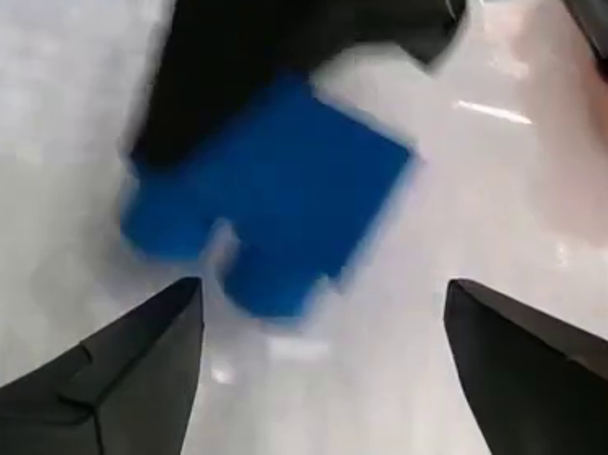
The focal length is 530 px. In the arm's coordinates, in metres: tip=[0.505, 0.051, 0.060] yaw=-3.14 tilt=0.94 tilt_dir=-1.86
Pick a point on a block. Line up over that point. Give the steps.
Block: pixel (269, 195)
Going straight down, the gripper lands at: (237, 373)
Offset right in the image ≈ -0.013 m (measured in the arm's xy plane; from this camera angle, the point appears right of the landing spot)
Offset up in the image ≈ 0.023 m
Image right, in the arm's axes = (cos(yaw), sin(yaw)) = (cos(-3.14), sin(-3.14)) = (-1.000, -0.002)
Image up, in the arm's axes = (-sin(yaw), cos(yaw)) = (0.002, -1.000)
Move = offset right × image right + offset up × image up = -0.013 × (-1.000, -0.002) + 0.023 × (0.002, -1.000) = (0.013, -0.023) m
New position = tip + move = (0.505, 0.051) + (0.013, -0.023) = (0.518, 0.028) m
Length of the move = √(0.013² + (-0.023)²) = 0.026 m
Lined up to begin with (within 0.02 m)? 0.026 ≥ 0.02, so no
